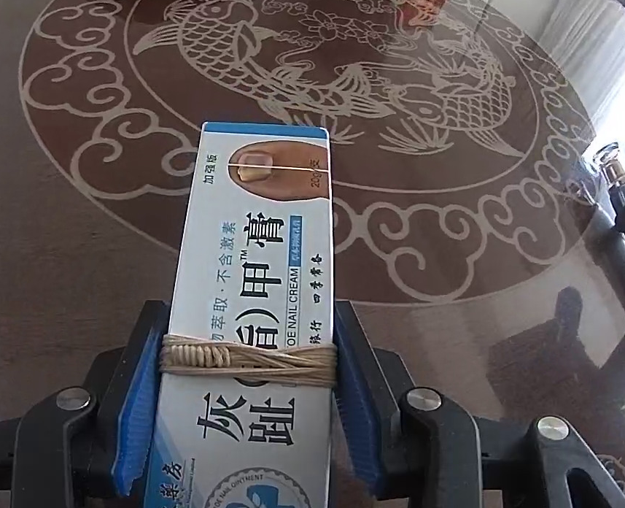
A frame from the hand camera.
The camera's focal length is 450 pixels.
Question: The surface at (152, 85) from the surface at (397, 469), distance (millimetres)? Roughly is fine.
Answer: 176 millimetres

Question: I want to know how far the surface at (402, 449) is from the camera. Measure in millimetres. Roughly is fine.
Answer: 83 millimetres

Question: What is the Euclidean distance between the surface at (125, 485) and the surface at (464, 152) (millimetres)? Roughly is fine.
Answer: 194 millimetres

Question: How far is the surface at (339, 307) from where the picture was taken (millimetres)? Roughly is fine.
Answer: 122 millimetres

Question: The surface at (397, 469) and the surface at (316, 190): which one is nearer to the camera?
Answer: the surface at (397, 469)

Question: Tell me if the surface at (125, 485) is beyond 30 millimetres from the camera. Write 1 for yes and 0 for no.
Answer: 1

